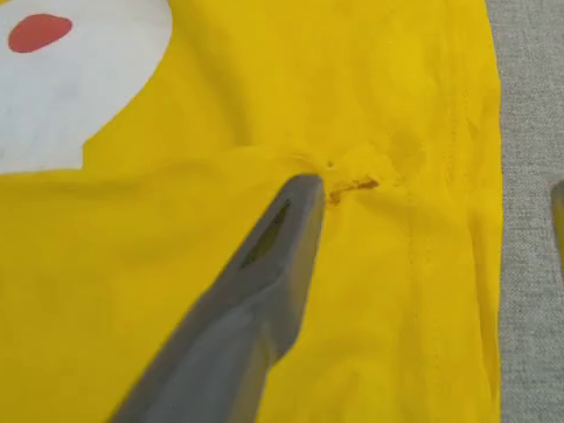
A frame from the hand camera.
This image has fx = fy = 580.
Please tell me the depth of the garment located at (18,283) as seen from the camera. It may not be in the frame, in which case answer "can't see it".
18.1 centimeters.
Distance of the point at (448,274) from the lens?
16.0 centimeters.
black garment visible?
No.
